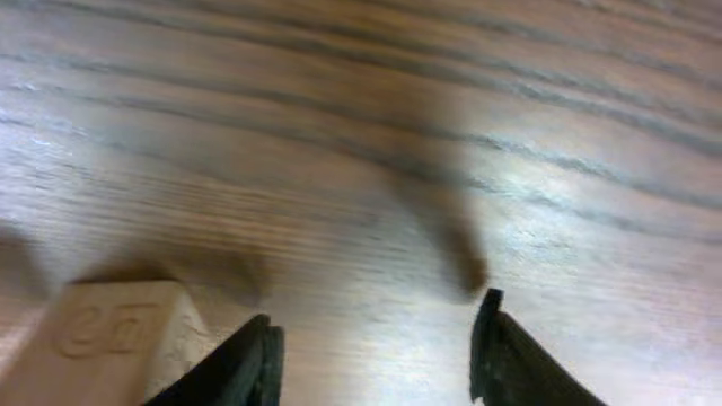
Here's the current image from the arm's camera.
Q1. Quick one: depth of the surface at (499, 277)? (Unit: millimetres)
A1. Depth: 95 millimetres.

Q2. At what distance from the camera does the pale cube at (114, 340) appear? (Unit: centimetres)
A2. Depth: 8.0 centimetres.

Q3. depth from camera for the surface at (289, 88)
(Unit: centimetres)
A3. It's about 6.1 centimetres away.

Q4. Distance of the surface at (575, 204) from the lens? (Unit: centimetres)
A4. The camera is 8.0 centimetres from the surface at (575, 204).

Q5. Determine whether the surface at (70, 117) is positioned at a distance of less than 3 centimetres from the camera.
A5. no

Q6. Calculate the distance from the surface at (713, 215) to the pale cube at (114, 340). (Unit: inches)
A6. The distance is about 5.4 inches.

